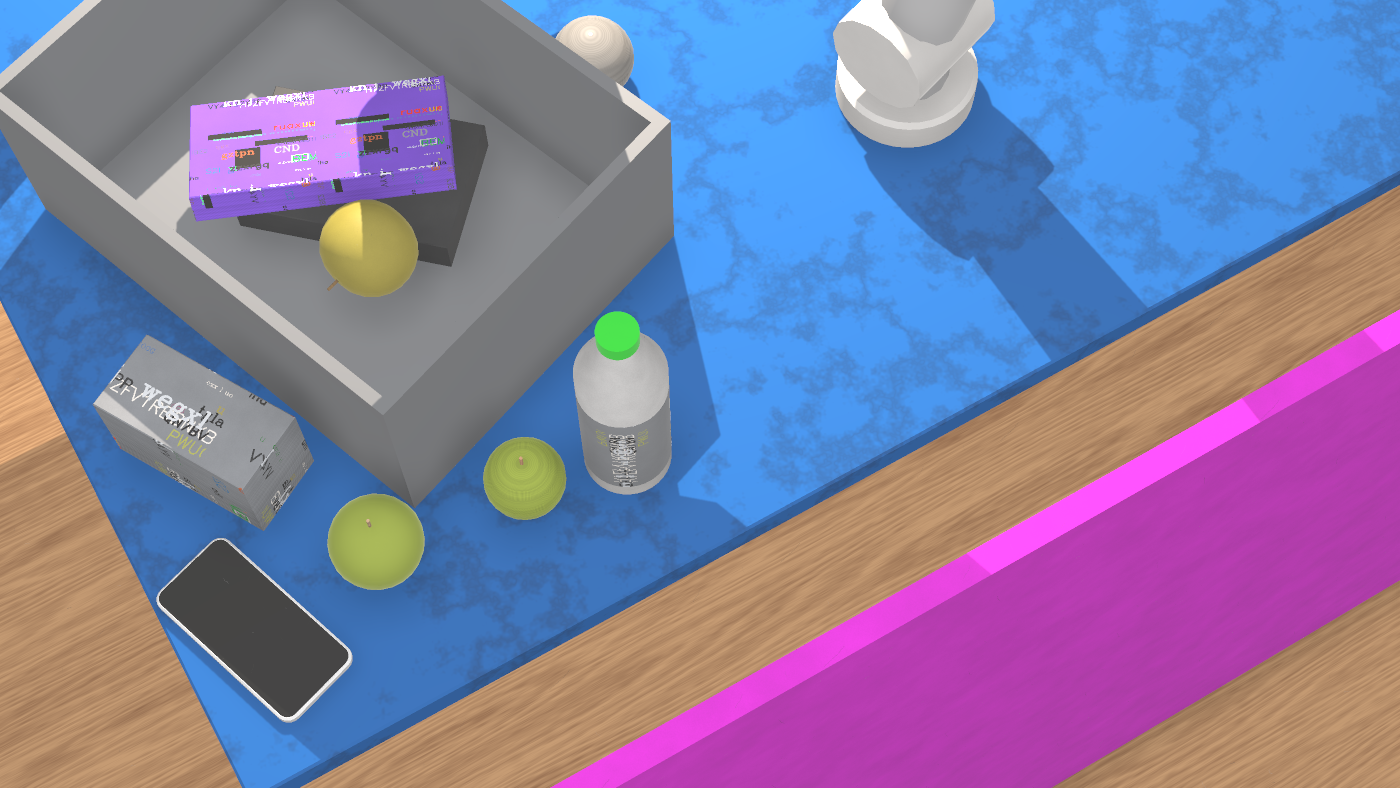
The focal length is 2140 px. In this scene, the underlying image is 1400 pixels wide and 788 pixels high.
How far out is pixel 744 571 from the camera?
238.8cm

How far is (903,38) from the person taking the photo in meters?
1.61

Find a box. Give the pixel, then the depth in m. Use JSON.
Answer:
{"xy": [320, 148], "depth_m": 1.609}

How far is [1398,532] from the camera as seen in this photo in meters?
2.09

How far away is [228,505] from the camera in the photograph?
157.3 centimetres

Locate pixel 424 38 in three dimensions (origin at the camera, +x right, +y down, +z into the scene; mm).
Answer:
(-220, -284, 1705)

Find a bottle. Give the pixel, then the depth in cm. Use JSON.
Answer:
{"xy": [623, 406], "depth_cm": 145.7}

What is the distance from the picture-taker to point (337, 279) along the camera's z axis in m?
1.60

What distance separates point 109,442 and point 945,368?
63.7 centimetres

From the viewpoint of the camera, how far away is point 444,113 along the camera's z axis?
162.9 centimetres

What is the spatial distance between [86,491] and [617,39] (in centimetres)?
104.9

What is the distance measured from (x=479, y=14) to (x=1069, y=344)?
51.4cm

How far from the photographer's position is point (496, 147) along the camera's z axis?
171.6 centimetres

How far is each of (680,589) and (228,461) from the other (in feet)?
3.06

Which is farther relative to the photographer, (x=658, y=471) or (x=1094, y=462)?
(x=1094, y=462)

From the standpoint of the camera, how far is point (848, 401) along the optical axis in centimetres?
162.5

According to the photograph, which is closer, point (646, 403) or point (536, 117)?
point (646, 403)

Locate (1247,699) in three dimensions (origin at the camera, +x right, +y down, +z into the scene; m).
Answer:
(0.596, 0.332, 2.325)

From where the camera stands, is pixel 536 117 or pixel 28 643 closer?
pixel 536 117
